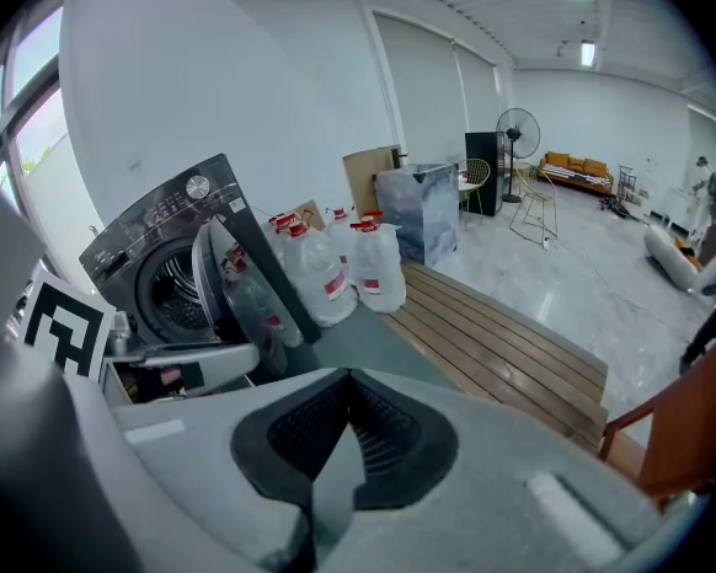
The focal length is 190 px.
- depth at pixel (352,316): 94 cm
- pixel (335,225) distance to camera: 104 cm
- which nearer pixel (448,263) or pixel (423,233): pixel (423,233)
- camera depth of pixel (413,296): 109 cm
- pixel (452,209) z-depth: 140 cm
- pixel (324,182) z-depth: 126 cm
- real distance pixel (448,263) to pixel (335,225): 109 cm
